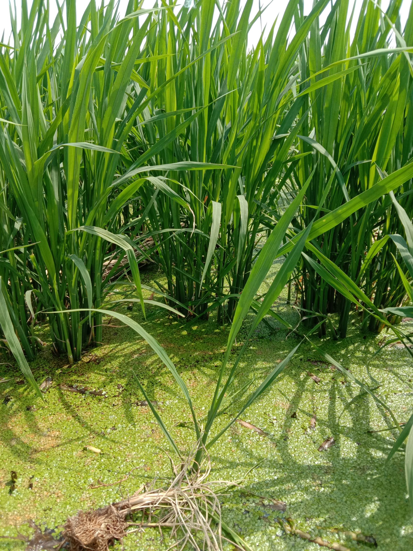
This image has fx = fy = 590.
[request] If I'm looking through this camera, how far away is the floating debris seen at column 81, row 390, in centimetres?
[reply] Depth: 101.9cm.
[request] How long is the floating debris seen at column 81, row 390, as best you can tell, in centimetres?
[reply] Probably 8.0cm.
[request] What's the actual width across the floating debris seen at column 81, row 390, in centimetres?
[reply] That'd be about 1.3cm.
